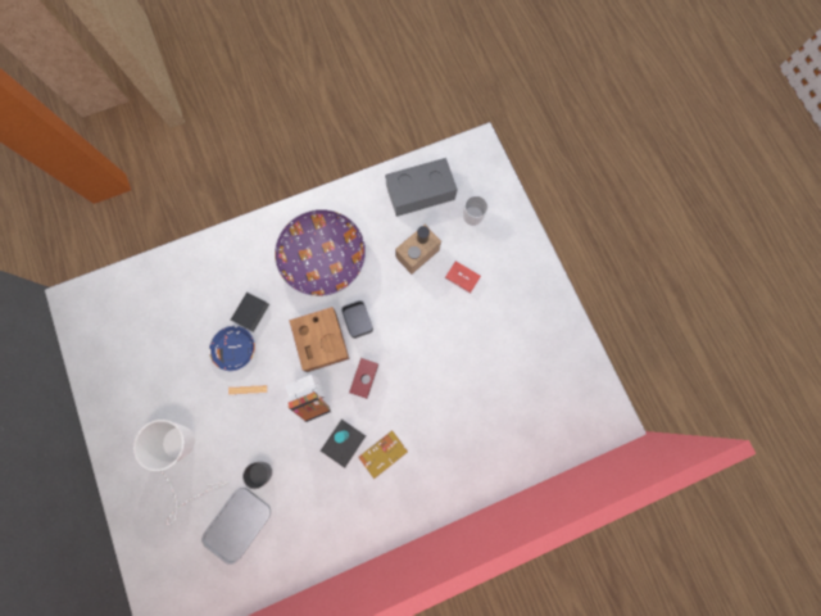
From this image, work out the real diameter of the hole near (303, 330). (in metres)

around 0.021m

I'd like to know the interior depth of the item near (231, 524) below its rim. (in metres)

around 0.009m

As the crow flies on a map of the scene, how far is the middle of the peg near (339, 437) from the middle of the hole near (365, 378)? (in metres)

around 0.117m

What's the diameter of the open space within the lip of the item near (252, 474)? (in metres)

around 0.046m

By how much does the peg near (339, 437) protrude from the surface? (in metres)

around 0.066m

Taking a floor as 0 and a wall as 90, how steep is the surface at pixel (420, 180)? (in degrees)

around 0°

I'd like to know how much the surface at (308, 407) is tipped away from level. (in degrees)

around 73°

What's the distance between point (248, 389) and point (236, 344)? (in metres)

around 0.096m

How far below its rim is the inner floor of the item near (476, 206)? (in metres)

around 0.049m

